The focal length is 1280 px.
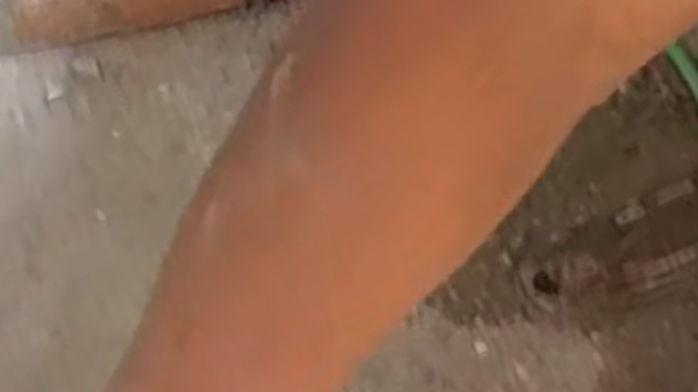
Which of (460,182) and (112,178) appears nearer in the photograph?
(460,182)

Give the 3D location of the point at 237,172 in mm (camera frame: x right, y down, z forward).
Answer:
(-31, -7, 357)

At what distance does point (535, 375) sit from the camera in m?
0.555

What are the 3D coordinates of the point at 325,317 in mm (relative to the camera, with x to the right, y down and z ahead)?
(-7, 33, 356)

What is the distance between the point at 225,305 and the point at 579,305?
0.244m

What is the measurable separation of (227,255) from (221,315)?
0.017 metres

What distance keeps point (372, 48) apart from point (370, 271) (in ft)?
0.212

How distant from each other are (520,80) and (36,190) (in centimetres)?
32.6

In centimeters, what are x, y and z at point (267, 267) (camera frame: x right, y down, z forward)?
(-2.2, 2.0, 35.4)

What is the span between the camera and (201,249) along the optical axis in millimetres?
368

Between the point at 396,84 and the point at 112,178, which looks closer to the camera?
the point at 396,84

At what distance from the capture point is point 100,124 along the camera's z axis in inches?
23.76

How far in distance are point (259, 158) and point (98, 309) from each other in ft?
0.766

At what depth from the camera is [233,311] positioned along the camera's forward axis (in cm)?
36.1

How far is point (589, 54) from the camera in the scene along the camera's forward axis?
1.089 ft

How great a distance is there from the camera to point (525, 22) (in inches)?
12.28

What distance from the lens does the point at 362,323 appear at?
0.361 meters

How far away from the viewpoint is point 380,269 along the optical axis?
1.150 ft

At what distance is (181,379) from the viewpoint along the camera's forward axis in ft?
1.207

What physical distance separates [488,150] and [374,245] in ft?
0.129
